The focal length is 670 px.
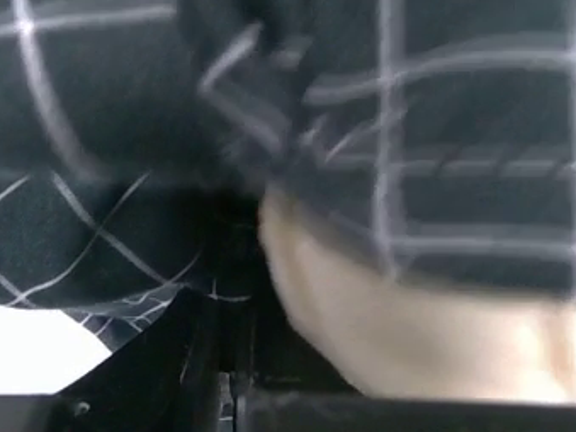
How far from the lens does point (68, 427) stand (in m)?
0.04

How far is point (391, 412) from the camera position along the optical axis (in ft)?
0.11

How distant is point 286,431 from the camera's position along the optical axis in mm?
33

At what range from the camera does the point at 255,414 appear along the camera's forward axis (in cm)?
3.4

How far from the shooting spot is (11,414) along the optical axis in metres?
0.04

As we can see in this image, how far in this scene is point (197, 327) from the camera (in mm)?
108

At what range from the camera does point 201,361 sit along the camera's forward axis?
0.10m

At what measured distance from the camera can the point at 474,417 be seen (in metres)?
0.03

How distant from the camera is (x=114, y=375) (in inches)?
3.43
